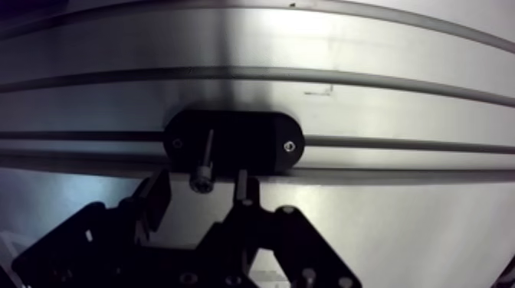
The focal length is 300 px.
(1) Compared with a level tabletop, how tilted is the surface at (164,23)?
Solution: ~0°.
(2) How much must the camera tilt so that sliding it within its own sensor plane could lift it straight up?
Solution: ~63°.
